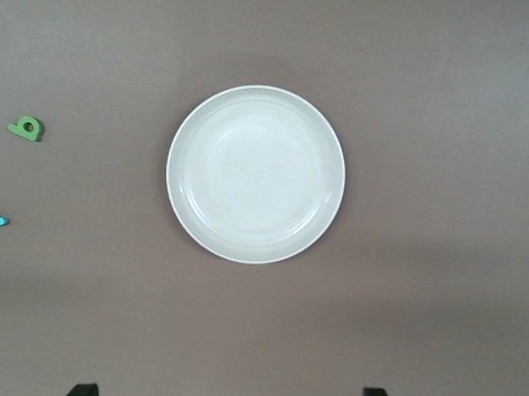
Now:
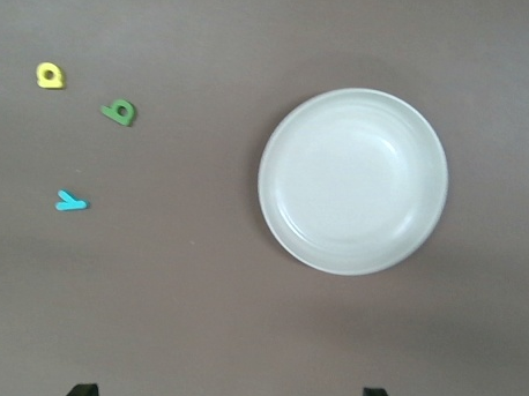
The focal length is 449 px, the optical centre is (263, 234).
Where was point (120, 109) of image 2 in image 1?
[27, 125]
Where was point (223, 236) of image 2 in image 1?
[142, 238]
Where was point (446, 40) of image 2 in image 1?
[329, 34]
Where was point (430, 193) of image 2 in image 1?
[331, 178]
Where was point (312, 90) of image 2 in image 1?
[209, 91]
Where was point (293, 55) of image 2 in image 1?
[187, 60]
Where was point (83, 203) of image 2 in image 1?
[2, 220]
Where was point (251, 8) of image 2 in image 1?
[141, 19]
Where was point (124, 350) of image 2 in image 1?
[60, 360]
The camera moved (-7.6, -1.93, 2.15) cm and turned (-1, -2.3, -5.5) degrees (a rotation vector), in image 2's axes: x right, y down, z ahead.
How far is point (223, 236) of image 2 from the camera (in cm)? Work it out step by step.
Match in image 1: (142, 238)
Lens distortion: small
Corrected for the turn = (142, 238) rotated by (1, 2.3, 5.5) degrees = (162, 220)
Shift in x = 162 − 223 = -61 px
Pixels from centre = 162 − 263 = -101 px
Depth = (focal length × move right − pixels from centre × move ahead) / shift = (449 × (-7.6) − (-101) × 2.15) / (-61) = (-3412.4 − (-217.15)) / (-61) = -3195.25 / (-61) = 52.4 cm
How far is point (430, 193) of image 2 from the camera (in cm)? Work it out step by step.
Match in image 1: (331, 178)
Lens distortion: small
Corrected for the turn = (331, 178) rotated by (1, 2.3, 5.5) degrees = (355, 177)
Shift in x = 355 − 430 = -75 px
Pixels from centre = 355 − 263 = 92 px
Depth = (focal length × move right − pixels from centre × move ahead) / shift = (449 × (-7.6) − 92 × 2.15) / (-75) = (-3412.4 − 197.8) / (-75) = -3610.2 / (-75) = 48.1 cm
